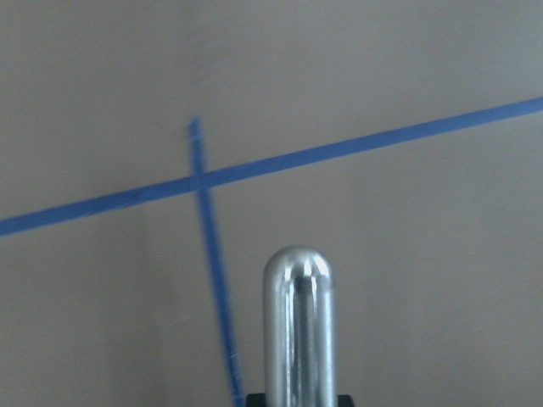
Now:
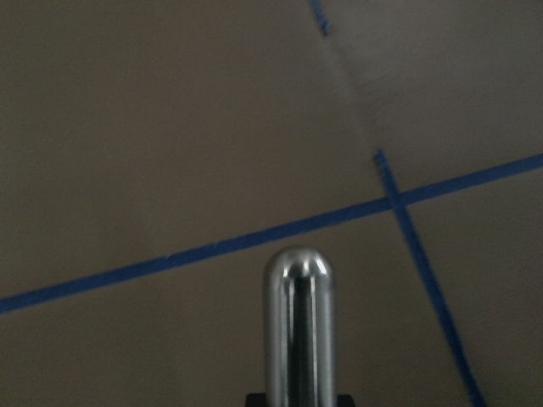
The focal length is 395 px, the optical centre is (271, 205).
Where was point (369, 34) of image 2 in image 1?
out of view
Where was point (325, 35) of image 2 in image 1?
out of view
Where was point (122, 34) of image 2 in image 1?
out of view
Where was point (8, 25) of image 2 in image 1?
out of view
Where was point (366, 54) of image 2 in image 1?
out of view
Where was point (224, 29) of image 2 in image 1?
out of view
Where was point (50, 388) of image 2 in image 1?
out of view
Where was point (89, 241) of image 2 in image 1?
out of view
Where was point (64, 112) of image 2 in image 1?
out of view
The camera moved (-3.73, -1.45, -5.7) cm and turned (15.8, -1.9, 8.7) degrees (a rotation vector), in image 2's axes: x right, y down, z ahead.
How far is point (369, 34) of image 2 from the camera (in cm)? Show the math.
Same point in image 1: out of view, so can't triangulate
Estimated depth: about 35.9 cm
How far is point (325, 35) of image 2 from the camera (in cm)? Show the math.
Same point in image 1: out of view, so can't triangulate
Estimated depth: about 35.7 cm
